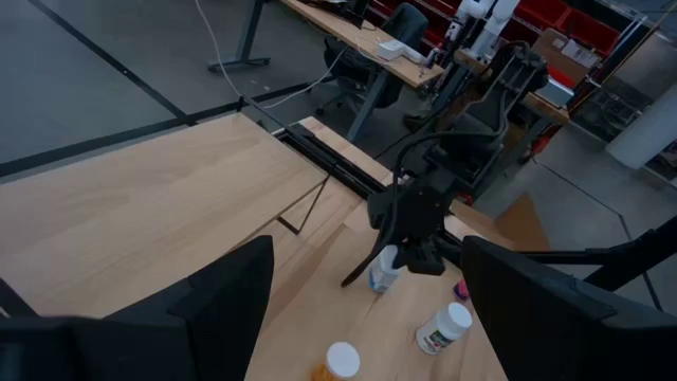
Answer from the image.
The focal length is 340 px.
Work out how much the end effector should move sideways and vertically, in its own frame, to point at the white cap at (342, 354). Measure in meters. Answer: The sideways and vertical offset from the gripper's axis to the white cap at (342, 354) is 0.009m to the left and 0.290m down.
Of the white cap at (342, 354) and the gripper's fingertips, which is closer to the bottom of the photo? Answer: The white cap at (342, 354) is nearer the bottom of the photo than the gripper's fingertips.
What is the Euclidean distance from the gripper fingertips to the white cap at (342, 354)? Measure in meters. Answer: The gap from the gripper tips to the white cap at (342, 354) is around 0.381m.
